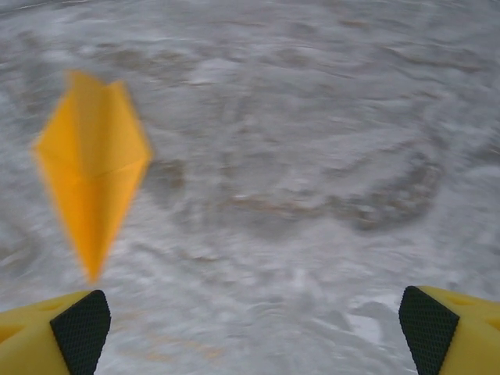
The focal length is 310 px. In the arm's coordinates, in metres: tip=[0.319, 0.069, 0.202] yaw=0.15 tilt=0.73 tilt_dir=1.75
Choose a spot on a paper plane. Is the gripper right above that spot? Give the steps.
Paper plane: pixel (92, 164)
Spot straight below the gripper: (259, 286)
Offset right in the image ≈ -0.161 m
Offset up in the image ≈ 0.116 m
Image right, in the arm's axes = (cos(yaw), sin(yaw)) = (cos(0.15), sin(0.15)) = (0.989, 0.149)
Image up, in the arm's axes = (-sin(yaw), cos(yaw)) = (-0.149, 0.989)
Move = offset right * image right + offset up * image up = -0.161 * (0.989, 0.149) + 0.116 * (-0.149, 0.989) = (-0.177, 0.091) m
Goal = tip + move = (0.319, 0.069) + (-0.177, 0.091) = (0.142, 0.160) m
Distance to move = sqrt((-0.177)^2 + 0.091^2) = 0.199 m
Lined up (within 0.02 m)? 0.199 >= 0.02, so no
